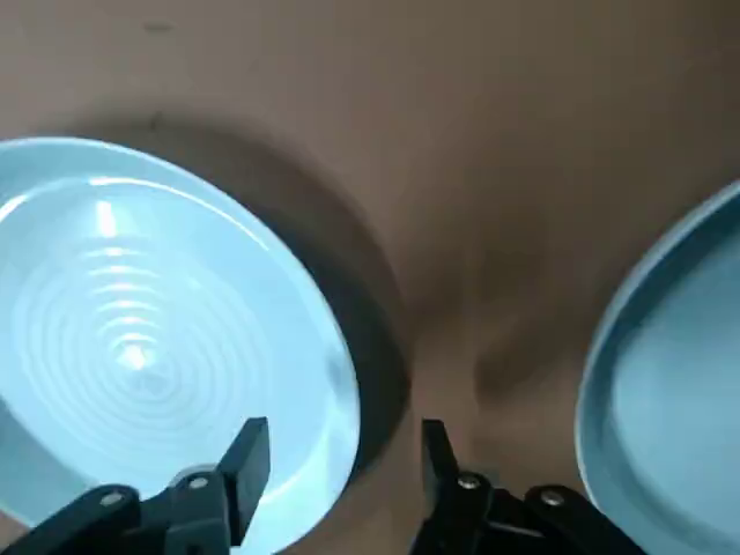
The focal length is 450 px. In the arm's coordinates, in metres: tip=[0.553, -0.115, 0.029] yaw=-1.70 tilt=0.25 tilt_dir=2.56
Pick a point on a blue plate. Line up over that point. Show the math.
Blue plate: pixel (138, 348)
Spot straight below the gripper: (352, 412)
Error right in the image ≈ -0.090 m
Error up in the image ≈ 0.018 m
Image right, in the arm's axes = (cos(yaw), sin(yaw)) = (cos(-1.70), sin(-1.70)) = (-0.129, -0.992)
Image up, in the arm's axes = (-sin(yaw), cos(yaw)) = (0.992, -0.129)
Move = error right * image right + error up * image up = -0.090 * (-0.129, -0.992) + 0.018 * (0.992, -0.129) = (0.029, 0.087) m
Goal = tip + move = (0.553, -0.115) + (0.029, 0.087) = (0.582, -0.028) m
Distance to move = sqrt(0.029^2 + 0.087^2) = 0.092 m
Already lined up (within 0.02 m)? 0.092 >= 0.02, so no
